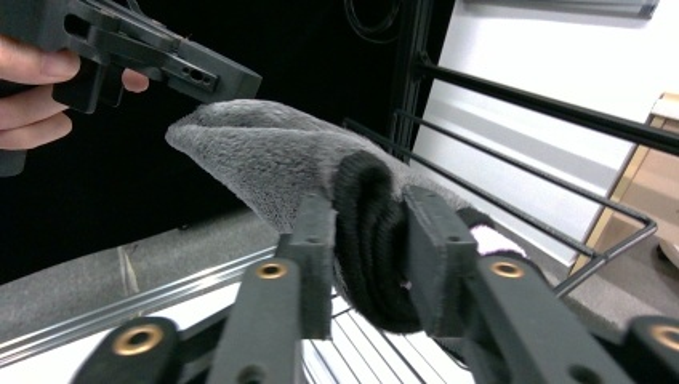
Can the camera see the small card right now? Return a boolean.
false

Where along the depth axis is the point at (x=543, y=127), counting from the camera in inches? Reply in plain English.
It's about 50.0 inches away.

